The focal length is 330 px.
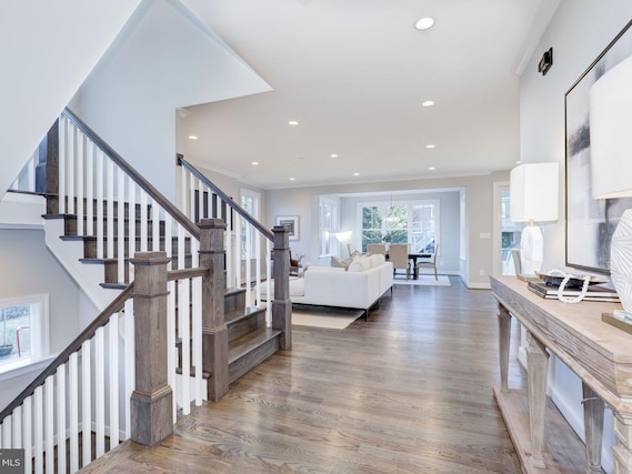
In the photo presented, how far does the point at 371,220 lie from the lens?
10.8 m

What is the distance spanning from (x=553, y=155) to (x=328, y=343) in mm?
2539

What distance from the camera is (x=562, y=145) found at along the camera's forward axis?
2120 millimetres

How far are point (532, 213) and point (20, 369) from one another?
4.84 metres

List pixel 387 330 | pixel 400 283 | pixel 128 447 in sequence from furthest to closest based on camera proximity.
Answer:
pixel 400 283 > pixel 387 330 > pixel 128 447

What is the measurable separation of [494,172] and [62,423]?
814 cm

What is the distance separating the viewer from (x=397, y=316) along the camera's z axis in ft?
15.8

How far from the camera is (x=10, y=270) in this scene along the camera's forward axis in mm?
3307

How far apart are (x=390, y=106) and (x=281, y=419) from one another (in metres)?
3.31

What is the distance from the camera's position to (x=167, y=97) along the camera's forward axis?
11.8ft

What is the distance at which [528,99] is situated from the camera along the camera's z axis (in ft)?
9.48

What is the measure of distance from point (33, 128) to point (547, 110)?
11.2 ft

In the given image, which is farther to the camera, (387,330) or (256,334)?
(387,330)

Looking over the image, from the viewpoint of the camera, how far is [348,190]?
28.2 ft

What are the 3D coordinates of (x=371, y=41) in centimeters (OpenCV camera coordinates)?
(42, -150, 257)

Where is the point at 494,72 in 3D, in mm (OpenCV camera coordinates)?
(1613, -1486, 3081)

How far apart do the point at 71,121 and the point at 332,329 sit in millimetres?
3447

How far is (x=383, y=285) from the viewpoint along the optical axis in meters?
5.75

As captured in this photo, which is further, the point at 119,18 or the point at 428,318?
the point at 428,318

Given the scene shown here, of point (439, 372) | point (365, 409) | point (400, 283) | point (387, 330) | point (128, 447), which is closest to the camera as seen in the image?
point (128, 447)

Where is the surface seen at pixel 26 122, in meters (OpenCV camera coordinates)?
(-1.76, -0.69, 1.96)

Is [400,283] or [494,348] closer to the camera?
[494,348]

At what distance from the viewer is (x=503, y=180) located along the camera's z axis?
292 inches
